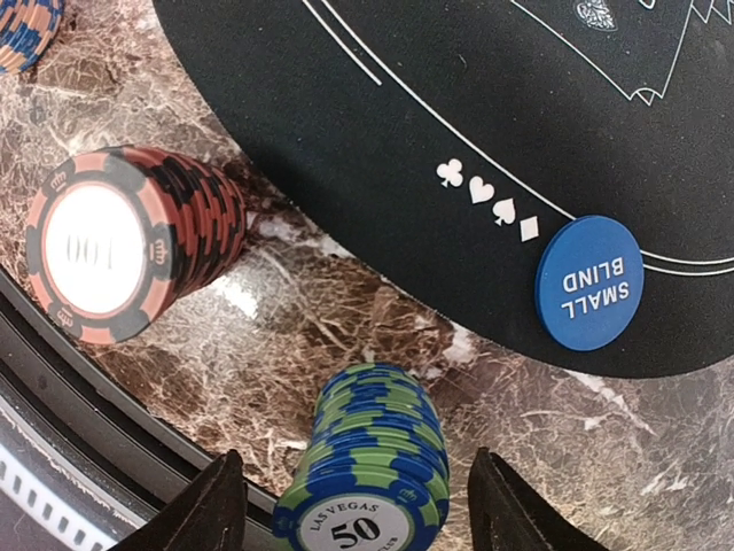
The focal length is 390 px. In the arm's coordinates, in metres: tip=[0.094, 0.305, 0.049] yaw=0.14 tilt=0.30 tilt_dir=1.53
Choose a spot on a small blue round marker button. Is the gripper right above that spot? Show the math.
Small blue round marker button: pixel (590, 280)
Where the gripper would land: (358, 475)
Offset right in the picture ≈ 0.082 m
Offset up in the picture ≈ 0.046 m
Picture right, in the arm's axes = (cos(yaw), sin(yaw)) = (cos(0.14), sin(0.14)) = (0.990, 0.140)
Picture up, in the arm's axes = (-sin(yaw), cos(yaw)) = (-0.140, 0.990)
Move = offset right × picture right + offset up × picture up = 0.082 × (0.990, 0.140) + 0.046 × (-0.140, 0.990) = (0.075, 0.057) m
Goal = tip + move = (0.094, 0.305) + (0.075, 0.057) = (0.169, 0.362) m
Distance to move = √(0.075² + 0.057²) = 0.094 m
Lined up (within 0.02 m)? 0.094 ≥ 0.02, so no
